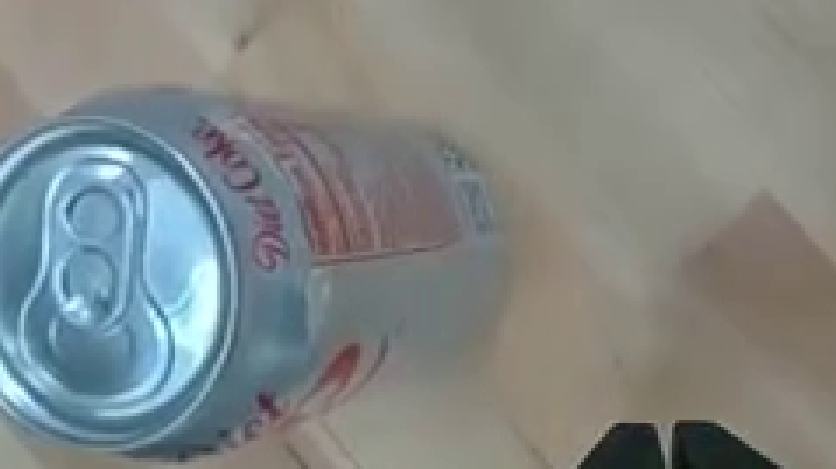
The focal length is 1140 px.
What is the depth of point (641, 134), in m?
0.278
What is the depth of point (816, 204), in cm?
26.9
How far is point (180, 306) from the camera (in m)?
0.177
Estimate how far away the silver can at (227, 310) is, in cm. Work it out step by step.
Real size: about 5.8 cm
Opposite edges: (227, 99), (227, 446)
Size in the image = 446 - 99 = 347 px
Depth = focal length * real size / size in the image = 1140 * 5.8 / 347 = 19.1 cm
